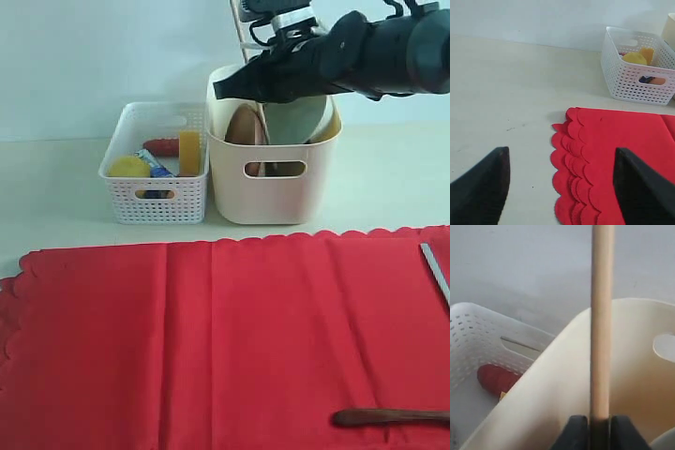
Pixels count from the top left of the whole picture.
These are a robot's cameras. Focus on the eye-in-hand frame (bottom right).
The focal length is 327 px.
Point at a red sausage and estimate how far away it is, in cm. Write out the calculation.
Pixel: (498, 379)
Opposite edges: (489, 392), (502, 367)
Span in the image = sqrt((502 - 489)^2 + (392 - 367)^2) = 28 px
Actual span: about 2.9 cm
Distance from the camera = focal length * actual span / span in the image = 327 * 2.9 / 28 = 33.9 cm
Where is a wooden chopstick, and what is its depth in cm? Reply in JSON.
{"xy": [602, 301], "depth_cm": 9.5}
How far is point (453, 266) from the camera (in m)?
0.362
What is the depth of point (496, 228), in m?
0.300
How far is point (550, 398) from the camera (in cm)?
22.2
